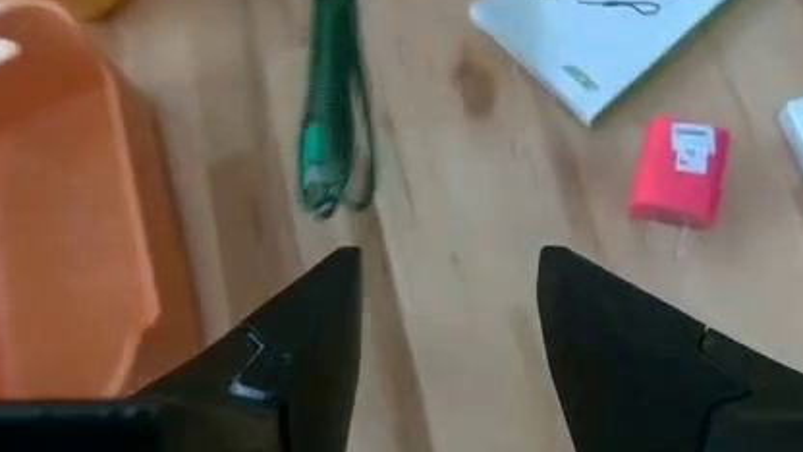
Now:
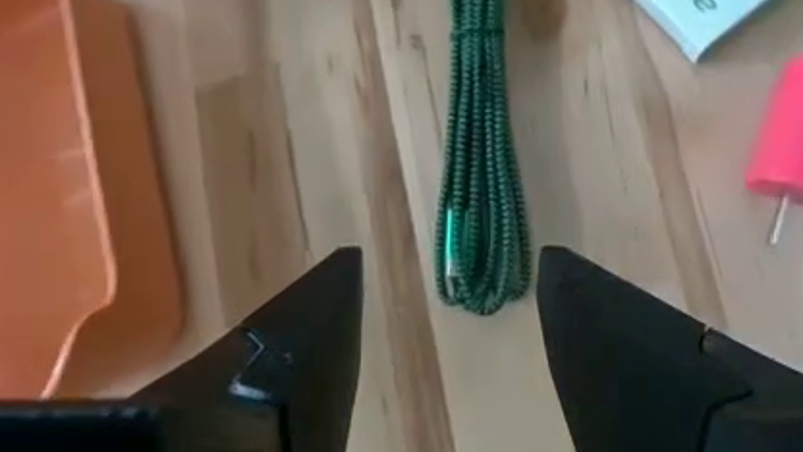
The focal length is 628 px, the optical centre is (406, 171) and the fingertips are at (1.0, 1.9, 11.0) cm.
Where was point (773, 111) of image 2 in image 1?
[640, 157]
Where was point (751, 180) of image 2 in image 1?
[633, 205]
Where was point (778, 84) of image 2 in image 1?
[645, 139]
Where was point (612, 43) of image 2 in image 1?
[531, 117]
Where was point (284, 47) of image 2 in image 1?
[282, 127]
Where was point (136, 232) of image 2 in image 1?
[166, 275]
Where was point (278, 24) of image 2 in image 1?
[278, 108]
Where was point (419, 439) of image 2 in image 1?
[403, 431]
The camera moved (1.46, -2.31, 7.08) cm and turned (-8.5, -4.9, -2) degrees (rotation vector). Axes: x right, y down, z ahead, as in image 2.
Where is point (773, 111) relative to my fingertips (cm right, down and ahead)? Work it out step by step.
Same point in image 1: (640, 157)
Lens distortion: small
With the camera's turn undone = (640, 157) rotated by (8.5, 4.9, 2) degrees = (709, 70)
Parallax in x = 709 − 773 = -64 px
Pixels from centre = 709 − 406 = 303 px
Depth = (focal length × move right − pixels from centre × move ahead) / parallax = (628 × 1.46 − 303 × 7.08) / (-64) = (916.88 − 2145.24) / (-64) = -1228.36 / (-64) = 19.2 cm
Right of the camera = (x − centre x) × depth / focal length = (773 − 406) × 19.2 / 628 = 11.2 cm
Down from the camera = (y − centre y) × depth / focal length = (111 − 171) × 19.2 / 628 = -1.8 cm
From the fingertips = (right, down, depth) − fingertips = (11.2, -1.8, 19.2) − (1.0, 1.9, 11.0) = (10.2, -3.7, 8.2) cm
Is that point where the fingertips would close? no
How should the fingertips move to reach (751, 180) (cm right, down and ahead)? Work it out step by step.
Same point in image 1: (633, 205)
Lens distortion: small
With the camera's turn undone = (633, 205) rotated by (8.5, 4.9, 2) degrees = (697, 120)
Parallax in y = 120 − 180 = -60 px
Pixels from centre = 120 − 171 = -51 px
Depth = (focal length × move down − pixels from centre × move ahead) / parallax = (628 × (-2.31) − (-51) × 7.08) / (-60) = (-1450.68 − (-361.08)) / (-60) = -1089.6 / (-60) = 18.2 cm
Right of the camera = (x − centre x) × depth / focal length = (751 − 406) × 18.2 / 628 = 10.0 cm
Down from the camera = (y − centre y) × depth / focal length = (180 − 171) × 18.2 / 628 = 0.3 cm
From the fingertips = (right, down, depth) − fingertips = (10.0, 0.3, 18.2) − (1.0, 1.9, 11.0) = (9.0, -1.6, 7.2) cm
Is that point where the fingertips would close? no
